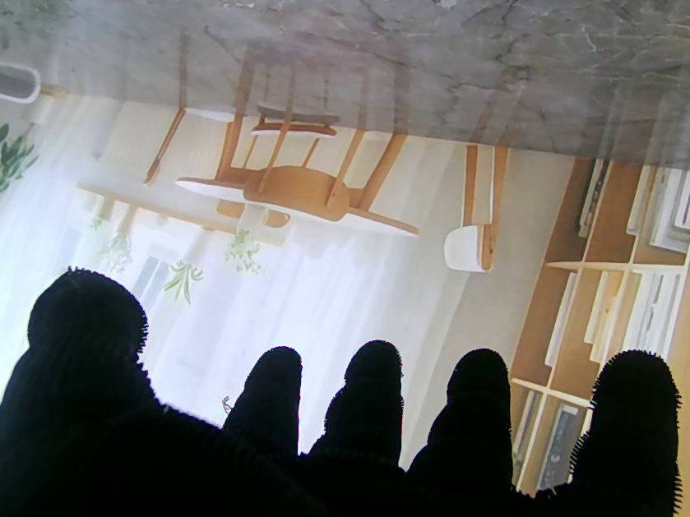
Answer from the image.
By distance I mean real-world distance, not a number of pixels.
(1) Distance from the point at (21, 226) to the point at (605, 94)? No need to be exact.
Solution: 97cm.
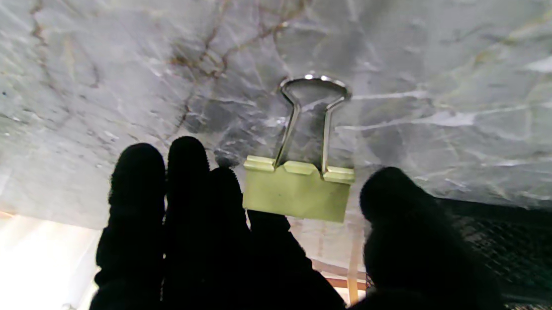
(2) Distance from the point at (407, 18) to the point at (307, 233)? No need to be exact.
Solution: 20cm.
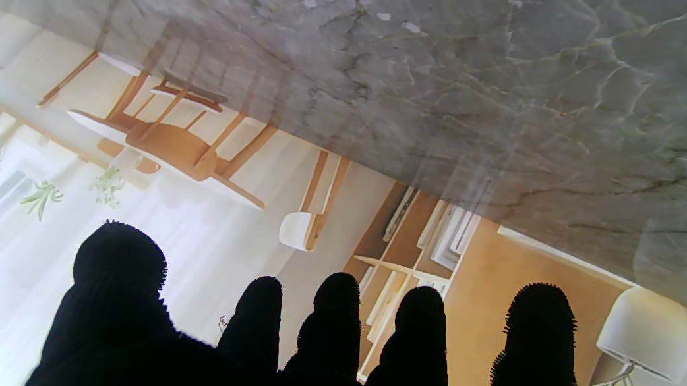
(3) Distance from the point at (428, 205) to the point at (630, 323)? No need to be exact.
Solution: 23cm.
